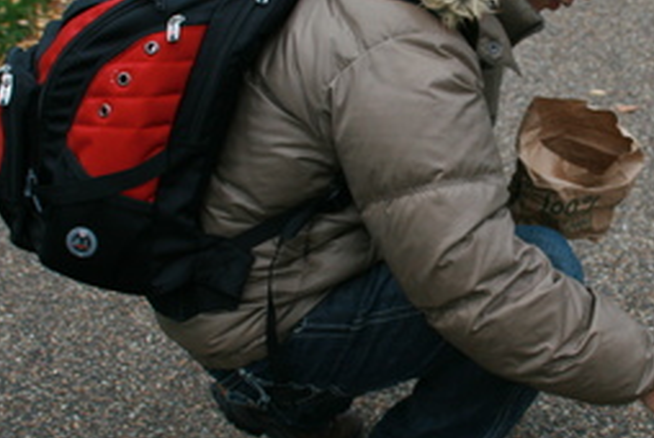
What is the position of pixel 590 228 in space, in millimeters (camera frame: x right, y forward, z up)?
(517, 1984, -19)

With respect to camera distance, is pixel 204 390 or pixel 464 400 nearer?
pixel 464 400

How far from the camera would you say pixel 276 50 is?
165 cm

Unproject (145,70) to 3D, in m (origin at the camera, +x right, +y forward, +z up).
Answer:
(-0.27, 1.63, 0.23)

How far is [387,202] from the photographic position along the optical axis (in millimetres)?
1554

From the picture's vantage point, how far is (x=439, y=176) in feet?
4.99

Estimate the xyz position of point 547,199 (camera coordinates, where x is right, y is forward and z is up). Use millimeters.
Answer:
(422, 1950, 36)

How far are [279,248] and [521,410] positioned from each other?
0.60 m

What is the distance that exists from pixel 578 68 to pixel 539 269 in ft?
10.0

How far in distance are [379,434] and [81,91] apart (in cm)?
92

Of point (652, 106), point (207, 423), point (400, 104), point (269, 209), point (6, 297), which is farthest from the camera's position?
point (652, 106)

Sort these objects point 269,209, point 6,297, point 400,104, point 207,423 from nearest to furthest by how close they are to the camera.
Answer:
point 400,104 → point 269,209 → point 207,423 → point 6,297

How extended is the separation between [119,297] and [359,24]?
1.82 meters

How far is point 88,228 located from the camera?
5.58 ft

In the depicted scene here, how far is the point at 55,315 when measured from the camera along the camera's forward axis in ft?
10.4

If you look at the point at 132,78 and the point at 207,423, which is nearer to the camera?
the point at 132,78

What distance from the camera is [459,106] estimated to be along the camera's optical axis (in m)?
1.55

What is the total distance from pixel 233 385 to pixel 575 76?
2783 millimetres

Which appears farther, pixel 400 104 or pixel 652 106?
pixel 652 106

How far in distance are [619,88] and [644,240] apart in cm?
120

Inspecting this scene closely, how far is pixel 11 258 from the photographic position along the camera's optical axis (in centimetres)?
347

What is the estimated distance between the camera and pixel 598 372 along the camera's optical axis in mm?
1615

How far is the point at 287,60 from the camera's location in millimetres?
1641
